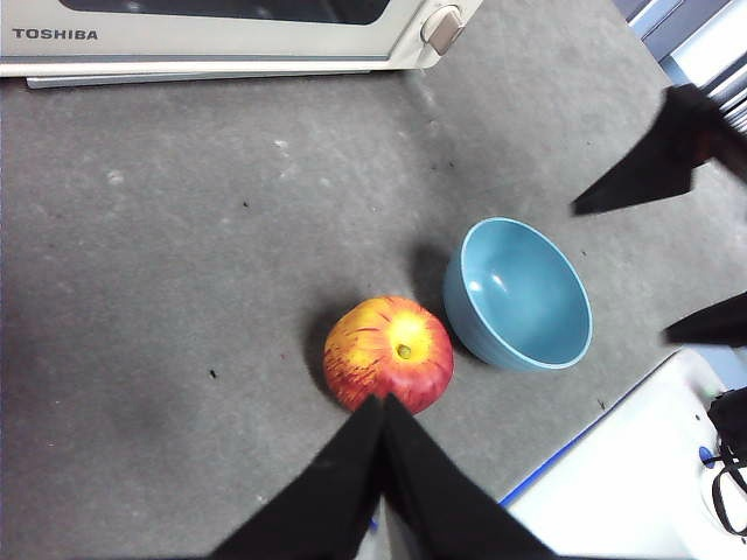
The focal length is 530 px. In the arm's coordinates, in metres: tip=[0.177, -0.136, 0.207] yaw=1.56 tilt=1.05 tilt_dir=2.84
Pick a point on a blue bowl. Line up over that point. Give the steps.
Blue bowl: pixel (519, 293)
Where the gripper would land: (213, 545)
Gap right in the image ≈ 0.215 m
Gap up in the image ≈ 0.204 m
Image right, in the arm's axes = (cos(yaw), sin(yaw)) = (cos(1.56), sin(1.56)) = (0.011, 1.000)
Image up, in the arm's axes = (-sin(yaw), cos(yaw)) = (-1.000, 0.011)
Move = gap right × image right + gap up × image up = 0.215 × (0.011, 1.000) + 0.204 × (-1.000, 0.011) = (-0.202, 0.217) m
Target = tip + move = (0.177, -0.136) + (-0.202, 0.217) = (-0.025, 0.081) m
Distance to move = √((-0.202)² + 0.217²) = 0.296 m
Lined up to begin with (within 0.02 m)? 0.296 ≥ 0.02, so no
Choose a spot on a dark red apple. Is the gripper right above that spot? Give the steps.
Dark red apple: pixel (389, 352)
Where the gripper would land: (213, 545)
Gap right in the image ≈ 0.069 m
Gap up in the image ≈ 0.095 m
Image right, in the arm's axes = (cos(yaw), sin(yaw)) = (cos(1.56), sin(1.56)) = (0.011, 1.000)
Image up, in the arm's axes = (-sin(yaw), cos(yaw)) = (-1.000, 0.011)
Move = gap right × image right + gap up × image up = 0.069 × (0.011, 1.000) + 0.095 × (-1.000, 0.011) = (-0.094, 0.070) m
Target = tip + move = (0.177, -0.136) + (-0.094, 0.070) = (0.083, -0.066) m
Distance to move = √((-0.094)² + 0.070²) = 0.117 m
Lined up (within 0.02 m)? 0.117 ≥ 0.02, so no
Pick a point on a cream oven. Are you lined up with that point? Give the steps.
Cream oven: pixel (234, 40)
Where the gripper would land: (213, 545)
Gap right in the image ≈ -0.055 m (measured parallel to the ground, though from here the point appears right of the landing spot)
Gap up in the image ≈ 0.298 m
Image right, in the arm's axes = (cos(yaw), sin(yaw)) = (cos(1.56), sin(1.56)) = (0.011, 1.000)
Image up, in the arm's axes = (-sin(yaw), cos(yaw)) = (-1.000, 0.011)
Move = gap right × image right + gap up × image up = -0.055 × (0.011, 1.000) + 0.298 × (-1.000, 0.011) = (-0.299, -0.052) m
Target = tip + move = (0.177, -0.136) + (-0.299, -0.052) = (-0.122, -0.188) m
Distance to move = √((-0.299)² + (-0.052)²) = 0.303 m
Lined up (within 0.02 m)? 0.303 ≥ 0.02, so no
